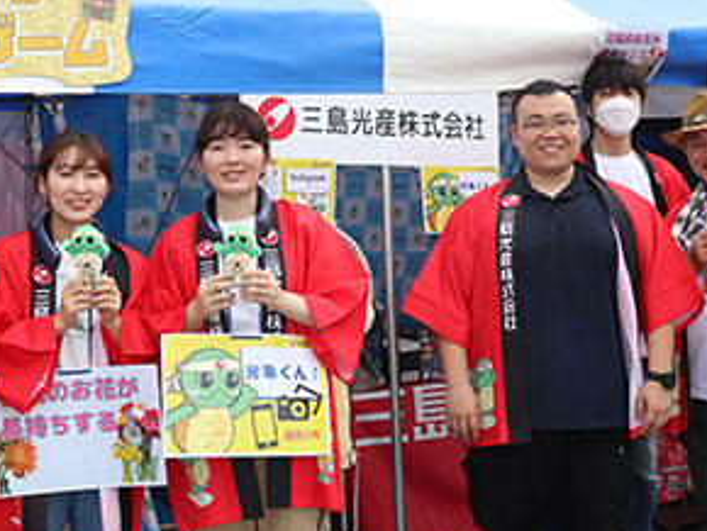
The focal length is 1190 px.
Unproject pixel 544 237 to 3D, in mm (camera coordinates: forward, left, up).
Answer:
(3443, -546, 81)

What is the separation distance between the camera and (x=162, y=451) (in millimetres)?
3222

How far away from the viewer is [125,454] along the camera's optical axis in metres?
3.16

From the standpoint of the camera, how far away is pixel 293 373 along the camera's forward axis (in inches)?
123

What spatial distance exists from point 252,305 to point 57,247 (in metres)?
0.54

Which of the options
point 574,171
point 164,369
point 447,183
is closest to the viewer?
point 164,369

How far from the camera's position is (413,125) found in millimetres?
3719

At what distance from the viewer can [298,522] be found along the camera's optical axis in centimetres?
317

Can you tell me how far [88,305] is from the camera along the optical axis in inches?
118

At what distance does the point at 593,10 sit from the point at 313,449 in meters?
1.88

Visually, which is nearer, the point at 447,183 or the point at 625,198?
the point at 625,198

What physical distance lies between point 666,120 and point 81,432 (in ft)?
12.7

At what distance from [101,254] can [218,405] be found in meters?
0.49

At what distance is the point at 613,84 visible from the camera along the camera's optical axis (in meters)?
3.87

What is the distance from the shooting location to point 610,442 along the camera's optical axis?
3.50m

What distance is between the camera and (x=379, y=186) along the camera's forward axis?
5.82 meters

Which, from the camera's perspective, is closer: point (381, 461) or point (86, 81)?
point (86, 81)

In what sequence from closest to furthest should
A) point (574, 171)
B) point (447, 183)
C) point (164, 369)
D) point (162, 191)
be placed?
1. point (164, 369)
2. point (574, 171)
3. point (447, 183)
4. point (162, 191)

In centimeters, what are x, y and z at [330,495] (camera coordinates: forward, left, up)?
(318, 6, -61)

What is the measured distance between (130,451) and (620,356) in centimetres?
142

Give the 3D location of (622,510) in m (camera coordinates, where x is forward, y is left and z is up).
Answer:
(4.40, -0.98, -0.89)

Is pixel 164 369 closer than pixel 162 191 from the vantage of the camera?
Yes

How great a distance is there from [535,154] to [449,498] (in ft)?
6.77
